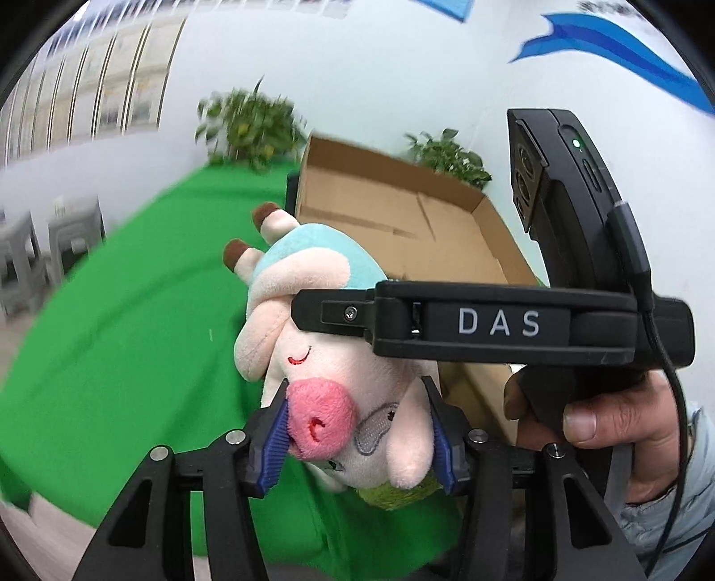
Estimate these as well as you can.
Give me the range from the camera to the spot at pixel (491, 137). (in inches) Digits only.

43.9

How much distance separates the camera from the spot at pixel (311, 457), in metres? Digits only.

0.095

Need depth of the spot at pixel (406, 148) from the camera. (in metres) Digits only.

1.405

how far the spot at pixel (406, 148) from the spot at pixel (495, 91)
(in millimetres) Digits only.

671

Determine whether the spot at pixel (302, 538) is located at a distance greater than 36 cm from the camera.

No

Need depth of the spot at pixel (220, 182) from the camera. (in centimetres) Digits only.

81.7

